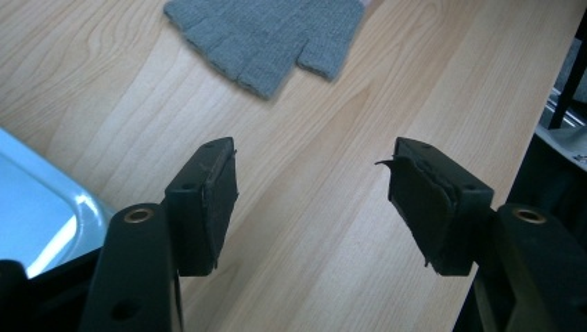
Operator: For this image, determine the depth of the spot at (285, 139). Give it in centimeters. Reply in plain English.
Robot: In this image, the depth of the spot at (285, 139) is roughly 18.9 cm.
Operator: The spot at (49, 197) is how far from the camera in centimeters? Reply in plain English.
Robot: Looking through the camera, the spot at (49, 197) is about 15.7 cm away.
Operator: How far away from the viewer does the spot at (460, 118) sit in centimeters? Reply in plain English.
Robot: In this image, the depth of the spot at (460, 118) is roughly 21.7 cm.
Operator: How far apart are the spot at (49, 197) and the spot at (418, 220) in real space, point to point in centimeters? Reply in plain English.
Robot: The spot at (418, 220) lies at a distance from the spot at (49, 197) of about 17.9 cm.
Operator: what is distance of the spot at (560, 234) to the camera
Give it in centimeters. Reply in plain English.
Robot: Measured from the camera, the spot at (560, 234) is 6.5 cm away.
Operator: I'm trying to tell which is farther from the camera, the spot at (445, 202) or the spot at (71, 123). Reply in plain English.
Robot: Given the spot at (445, 202) and the spot at (71, 123), the farther one from the lens is the spot at (71, 123).
